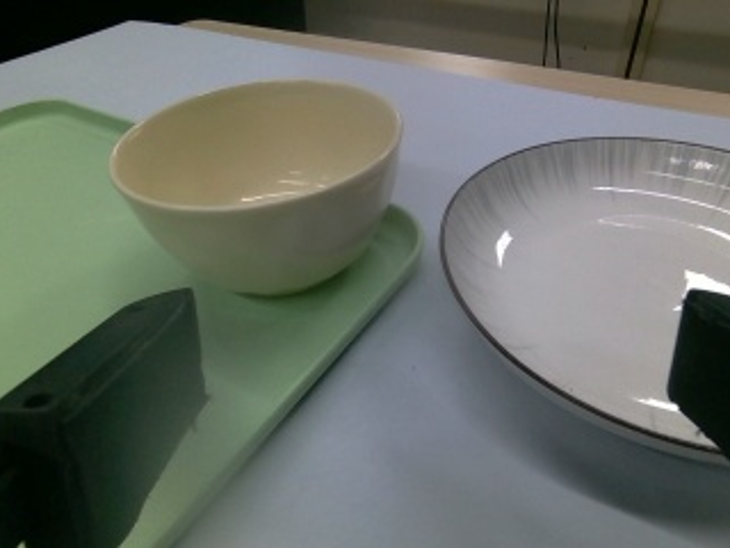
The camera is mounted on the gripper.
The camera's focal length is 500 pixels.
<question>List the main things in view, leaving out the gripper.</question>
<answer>Bowl, tray, plate, table</answer>
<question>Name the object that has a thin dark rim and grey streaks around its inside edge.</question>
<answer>It is a shallow dish or plate.</answer>
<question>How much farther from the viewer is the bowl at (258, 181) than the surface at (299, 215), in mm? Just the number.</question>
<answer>98</answer>
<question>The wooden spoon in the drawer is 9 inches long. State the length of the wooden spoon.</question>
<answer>The wooden spoon is 9 inches long.</answer>
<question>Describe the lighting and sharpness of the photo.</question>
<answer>Dim indoor lighting, slightly soft and grainy</answer>
